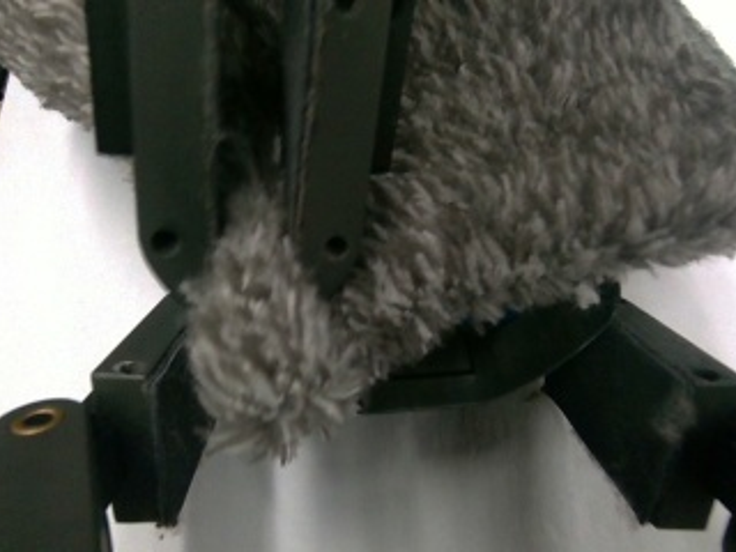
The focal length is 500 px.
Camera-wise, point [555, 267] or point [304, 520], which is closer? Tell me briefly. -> Depth-wise, of point [555, 267] and point [304, 520], the nearer is point [555, 267].
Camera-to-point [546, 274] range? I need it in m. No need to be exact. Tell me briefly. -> The camera is separated from point [546, 274] by 0.07 meters.
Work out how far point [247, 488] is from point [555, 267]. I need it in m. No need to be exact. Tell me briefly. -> The distance from point [247, 488] to point [555, 267] is 0.07 meters.
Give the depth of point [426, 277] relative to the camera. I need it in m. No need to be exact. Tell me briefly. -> In camera coordinates, point [426, 277] has a depth of 0.06 meters.
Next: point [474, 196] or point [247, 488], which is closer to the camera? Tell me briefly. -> Between point [474, 196] and point [247, 488], the one that comes first in depth is point [474, 196].
